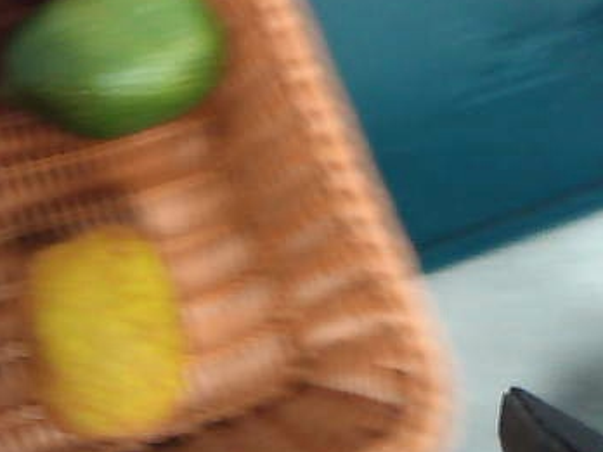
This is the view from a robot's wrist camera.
<question>Does the golden-brown fruit come after or before the image centre in a right-to-left scan?</question>
<answer>After</answer>
<question>Ranking the objects by how close they appear to the image's bottom edge, closest first, does the golden-brown fruit rank above the green fruit at (115, 52)?</question>
<answer>Yes</answer>
<question>In a NumPy image array indexed as img[row, col] with row 0 at the top, is the row index of the golden-brown fruit larger than that of the green fruit at (115, 52)?</question>
<answer>Yes</answer>
